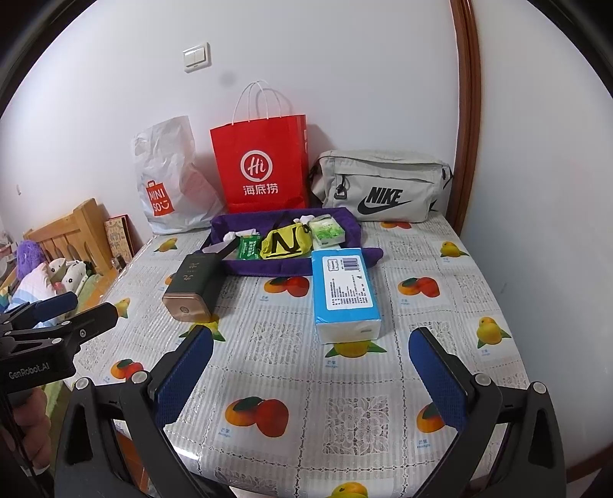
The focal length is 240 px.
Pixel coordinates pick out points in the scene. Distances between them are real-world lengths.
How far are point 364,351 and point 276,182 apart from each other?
451 millimetres

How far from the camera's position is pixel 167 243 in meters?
0.585

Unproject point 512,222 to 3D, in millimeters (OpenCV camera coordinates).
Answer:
(508, -96, 431)

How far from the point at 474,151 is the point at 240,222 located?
2.380 ft

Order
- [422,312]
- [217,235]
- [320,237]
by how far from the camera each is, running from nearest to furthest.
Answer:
[422,312] < [320,237] < [217,235]

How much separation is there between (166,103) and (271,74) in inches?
14.04

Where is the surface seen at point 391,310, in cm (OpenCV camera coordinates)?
(13.3, 8.4, 37.1)

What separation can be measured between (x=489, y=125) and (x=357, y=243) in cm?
53.2

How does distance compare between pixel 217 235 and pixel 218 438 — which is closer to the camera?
pixel 218 438

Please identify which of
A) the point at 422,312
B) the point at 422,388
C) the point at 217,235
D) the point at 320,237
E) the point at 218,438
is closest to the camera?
the point at 218,438

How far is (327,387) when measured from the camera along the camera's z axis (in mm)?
276

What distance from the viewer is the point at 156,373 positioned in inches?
2.64

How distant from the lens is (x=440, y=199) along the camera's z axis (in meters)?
0.702

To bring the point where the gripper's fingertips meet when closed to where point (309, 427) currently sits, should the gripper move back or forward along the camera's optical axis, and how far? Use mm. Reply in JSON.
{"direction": "forward", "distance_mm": 104}

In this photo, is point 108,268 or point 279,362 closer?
point 279,362

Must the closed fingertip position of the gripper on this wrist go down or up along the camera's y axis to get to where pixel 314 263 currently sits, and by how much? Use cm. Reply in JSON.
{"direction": "up", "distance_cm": 3.2}

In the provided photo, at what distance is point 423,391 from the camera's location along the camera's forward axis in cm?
25.3

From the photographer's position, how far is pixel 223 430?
8.92 inches

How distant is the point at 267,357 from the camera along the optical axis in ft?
1.031

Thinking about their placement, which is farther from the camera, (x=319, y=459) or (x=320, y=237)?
(x=320, y=237)

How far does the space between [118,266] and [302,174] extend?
33.01 inches

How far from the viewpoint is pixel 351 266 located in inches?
14.73

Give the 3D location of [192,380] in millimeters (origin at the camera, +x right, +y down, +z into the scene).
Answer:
(-52, 52, 83)

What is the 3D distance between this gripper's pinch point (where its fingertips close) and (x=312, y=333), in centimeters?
23.4

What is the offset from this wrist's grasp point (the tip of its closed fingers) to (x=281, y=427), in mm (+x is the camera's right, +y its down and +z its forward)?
(-38, 167, 104)

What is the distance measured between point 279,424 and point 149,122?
2.945 ft

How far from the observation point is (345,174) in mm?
558
